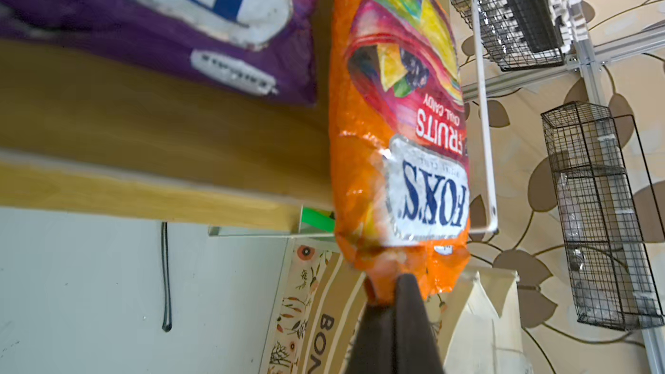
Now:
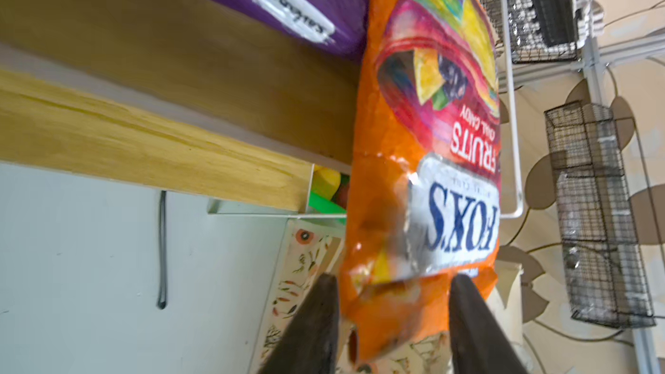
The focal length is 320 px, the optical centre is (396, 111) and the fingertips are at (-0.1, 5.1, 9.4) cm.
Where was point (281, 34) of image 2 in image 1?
[225, 92]
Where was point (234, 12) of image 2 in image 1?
[179, 78]
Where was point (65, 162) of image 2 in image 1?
[60, 202]
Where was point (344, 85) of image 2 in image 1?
[299, 126]
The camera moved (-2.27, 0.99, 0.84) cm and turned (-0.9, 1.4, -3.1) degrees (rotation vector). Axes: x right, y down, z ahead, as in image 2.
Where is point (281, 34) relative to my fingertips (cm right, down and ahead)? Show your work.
In image 1: (225, 92)
Lens distortion: small
Without the rotation = (225, 92) rotated by (0.9, -1.4, 3.1) degrees = (216, 77)
Disparity in x = 216 - 281 = -65 px
Pixels from centre = 216 - 396 = -180 px
Depth = (focal length * move right - pixels from centre * move ahead) / disparity = (320 * (-2.27) - (-180) * 0.84) / (-65) = (-726.4 - (-151.2)) / (-65) = -575.2 / (-65) = 8.8 cm
Right of the camera = (x - centre x) * depth / focal length = (281 - 396) * 8.8 / 320 = -3.2 cm
Down from the camera = (y - centre y) * depth / focal length = (34 - 111) * 8.8 / 320 = -2.1 cm
From the fingertips = (right, down, depth) - fingertips = (-3.2, -2.1, 8.8) - (-0.1, 5.1, 9.4) = (-3.1, -7.2, -0.6) cm
Would closing now pinch that exact spot? no
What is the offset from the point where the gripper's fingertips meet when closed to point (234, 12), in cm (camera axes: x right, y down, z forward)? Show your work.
In image 1: (179, 78)
Lens distortion: small
Without the rotation = (179, 78) rotated by (0.9, -1.4, 3.1) degrees = (169, 60)
Disparity in x = 169 - 234 = -65 px
Pixels from centre = 169 - 396 = -227 px
Depth = (focal length * move right - pixels from centre * move ahead) / disparity = (320 * (-2.27) - (-227) * 0.84) / (-65) = (-726.4 - (-190.68)) / (-65) = -535.72 / (-65) = 8.2 cm
Right of the camera = (x - centre x) * depth / focal length = (234 - 396) * 8.2 / 320 = -4.2 cm
Down from the camera = (y - centre y) * depth / focal length = (12 - 111) * 8.2 / 320 = -2.5 cm
From the fingertips = (right, down, depth) - fingertips = (-4.2, -2.5, 8.2) - (-0.1, 5.1, 9.4) = (-4.1, -7.6, -1.2) cm
Would closing now pinch that exact spot? no
